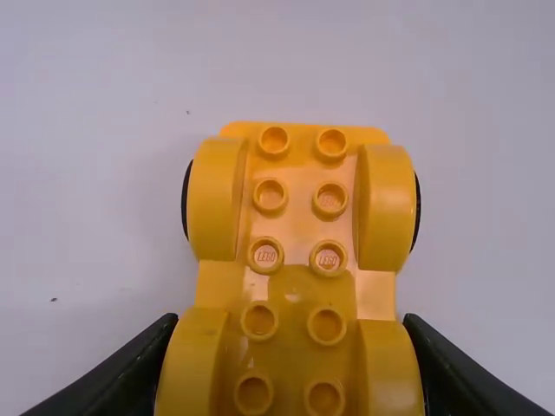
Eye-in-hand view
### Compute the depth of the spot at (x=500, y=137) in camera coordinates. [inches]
About 4.7 inches from the camera.

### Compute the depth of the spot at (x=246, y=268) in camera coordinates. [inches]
About 3.3 inches from the camera.

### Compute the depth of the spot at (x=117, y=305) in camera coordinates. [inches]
About 4.1 inches from the camera.

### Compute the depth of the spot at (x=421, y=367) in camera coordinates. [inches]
About 2.5 inches from the camera.

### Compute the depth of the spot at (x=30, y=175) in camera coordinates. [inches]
About 4.6 inches from the camera.

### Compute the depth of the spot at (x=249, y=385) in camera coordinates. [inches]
About 3.0 inches from the camera.

